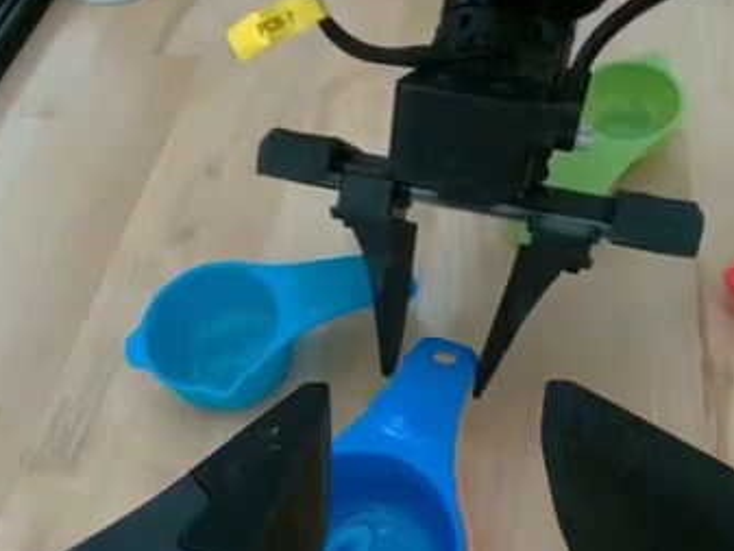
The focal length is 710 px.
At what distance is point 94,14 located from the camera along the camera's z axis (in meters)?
0.58

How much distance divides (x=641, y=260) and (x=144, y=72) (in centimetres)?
37.4

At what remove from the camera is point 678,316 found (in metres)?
0.35

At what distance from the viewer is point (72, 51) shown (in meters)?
0.56

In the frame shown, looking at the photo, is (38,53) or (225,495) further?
(38,53)

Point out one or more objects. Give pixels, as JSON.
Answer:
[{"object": "small yellow tag", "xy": [277, 27]}]

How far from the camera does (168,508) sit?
0.215 ft

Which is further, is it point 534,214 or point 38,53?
point 38,53

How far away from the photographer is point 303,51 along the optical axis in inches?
20.31

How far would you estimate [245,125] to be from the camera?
1.574ft

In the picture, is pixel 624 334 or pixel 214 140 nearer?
pixel 624 334

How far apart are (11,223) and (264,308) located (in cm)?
20.6

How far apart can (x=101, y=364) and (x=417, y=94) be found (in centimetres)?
24.2

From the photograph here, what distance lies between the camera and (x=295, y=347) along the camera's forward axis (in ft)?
1.23

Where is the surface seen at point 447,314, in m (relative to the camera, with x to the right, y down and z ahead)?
(0.043, 0.021, 0.373)

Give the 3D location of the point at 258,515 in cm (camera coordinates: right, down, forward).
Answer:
(-1.0, 2.2, 6.5)

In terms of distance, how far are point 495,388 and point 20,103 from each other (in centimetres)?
41.1

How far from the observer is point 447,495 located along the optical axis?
265mm
